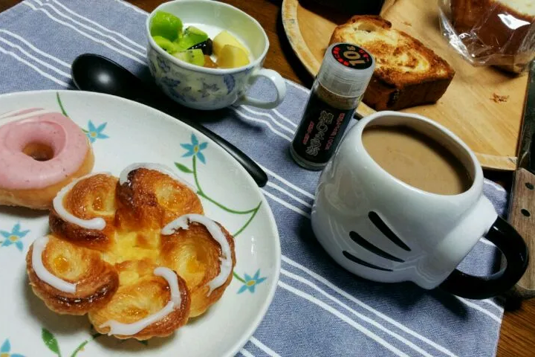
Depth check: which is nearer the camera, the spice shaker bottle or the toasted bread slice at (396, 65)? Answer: spice shaker bottle
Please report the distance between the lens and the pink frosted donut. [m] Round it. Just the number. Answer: 0.39
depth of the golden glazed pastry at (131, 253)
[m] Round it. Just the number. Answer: 0.38
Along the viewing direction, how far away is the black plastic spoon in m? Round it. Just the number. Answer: 0.49
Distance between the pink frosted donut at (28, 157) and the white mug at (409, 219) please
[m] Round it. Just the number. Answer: 0.22
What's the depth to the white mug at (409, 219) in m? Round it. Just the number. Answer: 0.37
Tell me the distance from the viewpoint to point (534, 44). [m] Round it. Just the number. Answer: 0.65
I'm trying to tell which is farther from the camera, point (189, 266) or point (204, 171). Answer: point (204, 171)
